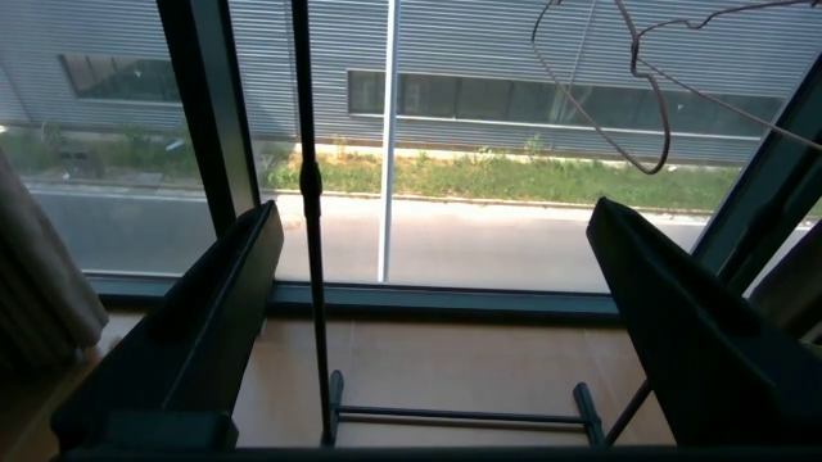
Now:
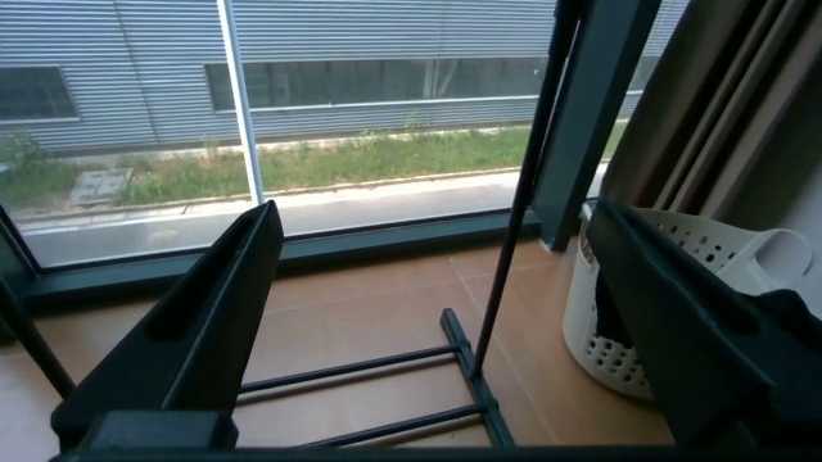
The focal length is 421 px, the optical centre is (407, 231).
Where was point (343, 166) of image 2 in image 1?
[457, 179]
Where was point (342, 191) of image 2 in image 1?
[452, 204]
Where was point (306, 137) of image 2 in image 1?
[426, 147]
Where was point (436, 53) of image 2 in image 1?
[570, 78]
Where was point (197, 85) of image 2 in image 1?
[338, 88]
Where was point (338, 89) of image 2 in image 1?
[465, 104]
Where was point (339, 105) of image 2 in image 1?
[463, 121]
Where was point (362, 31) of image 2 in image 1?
[499, 51]
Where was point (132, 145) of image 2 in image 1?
[276, 135]
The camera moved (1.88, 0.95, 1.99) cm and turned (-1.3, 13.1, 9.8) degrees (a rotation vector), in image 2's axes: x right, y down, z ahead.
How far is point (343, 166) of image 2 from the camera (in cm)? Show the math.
In image 1: (457, 179)
Lens distortion: small
Without the rotation = (457, 179) rotated by (1.3, -13.1, -9.8) degrees = (350, 170)
Shift in x = 350 − 343 = 7 px, too small to triangulate
Estimated depth ≈ 131.4 cm
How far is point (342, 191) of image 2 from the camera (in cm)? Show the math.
In image 1: (452, 204)
Lens distortion: small
Without the rotation = (452, 204) rotated by (1.3, -13.1, -9.8) degrees = (350, 195)
Shift in x = 350 − 342 = 8 px, too small to triangulate
Estimated depth ≈ 135.9 cm
